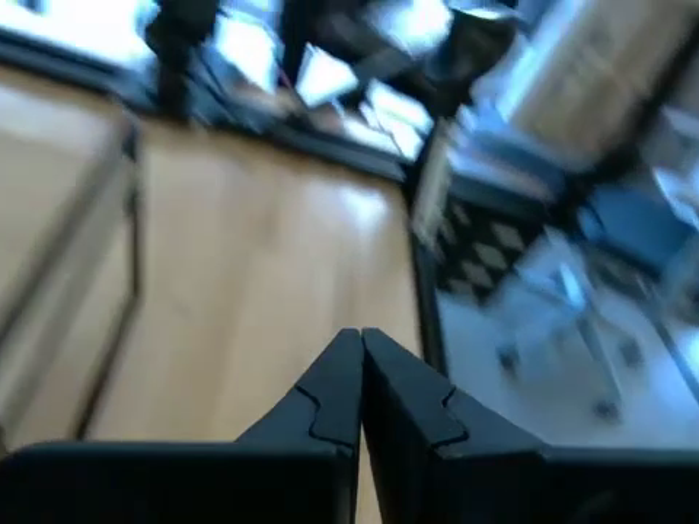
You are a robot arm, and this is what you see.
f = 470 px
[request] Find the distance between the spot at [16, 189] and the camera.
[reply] 10.4 inches
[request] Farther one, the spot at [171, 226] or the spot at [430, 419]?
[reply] The spot at [171, 226]
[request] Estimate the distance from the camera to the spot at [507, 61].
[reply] 23.0 inches
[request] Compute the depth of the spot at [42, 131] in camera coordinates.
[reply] 20.6 inches
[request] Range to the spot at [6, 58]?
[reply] 22.9 inches
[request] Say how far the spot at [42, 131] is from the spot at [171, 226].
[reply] 8.2 inches
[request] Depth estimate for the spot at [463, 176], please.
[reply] 29.5 inches
